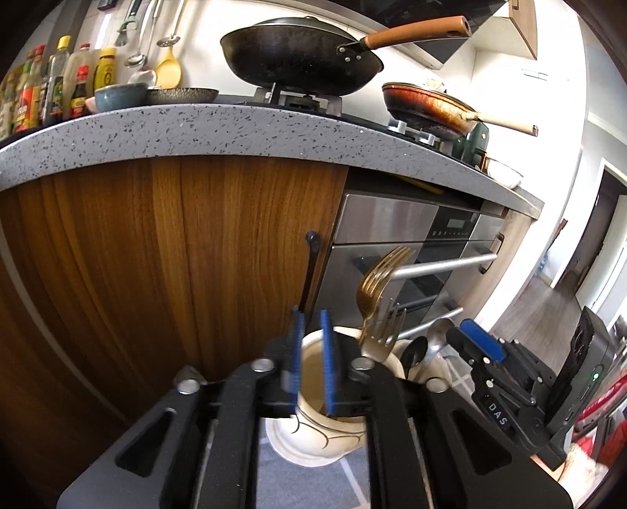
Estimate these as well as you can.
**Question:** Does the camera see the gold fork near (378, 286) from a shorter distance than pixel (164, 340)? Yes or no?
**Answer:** yes

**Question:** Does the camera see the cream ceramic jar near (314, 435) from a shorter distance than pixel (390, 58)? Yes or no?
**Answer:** yes

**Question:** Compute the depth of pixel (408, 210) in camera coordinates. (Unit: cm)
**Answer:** It's about 35.2 cm away.

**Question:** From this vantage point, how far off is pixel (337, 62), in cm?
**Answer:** Roughly 31.0 cm.

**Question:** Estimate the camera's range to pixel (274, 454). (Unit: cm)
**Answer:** Somewhere near 19.8 cm.

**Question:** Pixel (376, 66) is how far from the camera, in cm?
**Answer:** Roughly 35.6 cm.

